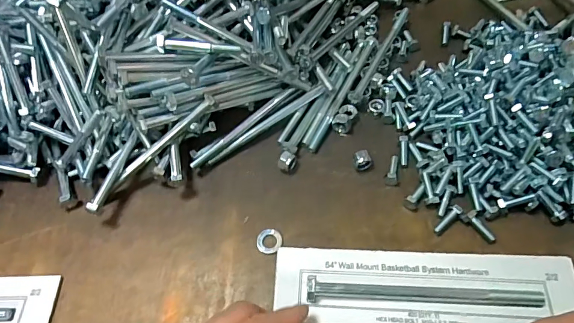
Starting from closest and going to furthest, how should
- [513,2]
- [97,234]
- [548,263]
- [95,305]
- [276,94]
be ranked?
[548,263] < [95,305] < [97,234] < [276,94] < [513,2]

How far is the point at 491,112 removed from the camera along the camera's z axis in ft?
1.238

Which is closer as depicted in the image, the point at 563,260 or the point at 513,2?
the point at 563,260

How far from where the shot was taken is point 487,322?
0.290 meters

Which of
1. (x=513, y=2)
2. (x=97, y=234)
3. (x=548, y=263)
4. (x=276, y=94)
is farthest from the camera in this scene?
(x=513, y=2)

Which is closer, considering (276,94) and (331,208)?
(331,208)

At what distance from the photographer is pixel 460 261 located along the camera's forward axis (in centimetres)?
31.5

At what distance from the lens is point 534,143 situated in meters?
0.362

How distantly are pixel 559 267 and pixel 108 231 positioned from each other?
0.383 m

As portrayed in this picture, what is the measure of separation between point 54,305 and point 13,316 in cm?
3.1

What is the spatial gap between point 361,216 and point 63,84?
0.329 metres

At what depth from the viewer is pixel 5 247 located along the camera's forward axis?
1.258 feet

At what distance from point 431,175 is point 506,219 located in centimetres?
7.4

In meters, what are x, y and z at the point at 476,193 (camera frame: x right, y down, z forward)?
(0.171, 0.029, 0.367)

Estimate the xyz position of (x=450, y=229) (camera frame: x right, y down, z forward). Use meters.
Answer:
(0.146, 0.060, 0.362)

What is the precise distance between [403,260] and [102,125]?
0.316 m

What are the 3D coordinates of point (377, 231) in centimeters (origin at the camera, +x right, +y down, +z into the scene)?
(8.1, 6.3, 36.6)

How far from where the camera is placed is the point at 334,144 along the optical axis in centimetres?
42.1

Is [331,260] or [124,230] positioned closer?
[331,260]

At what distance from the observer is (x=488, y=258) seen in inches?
12.38

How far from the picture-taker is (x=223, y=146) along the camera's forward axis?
41.6 centimetres

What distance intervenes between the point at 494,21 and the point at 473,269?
0.323 meters

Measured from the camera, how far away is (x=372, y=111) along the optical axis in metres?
0.430
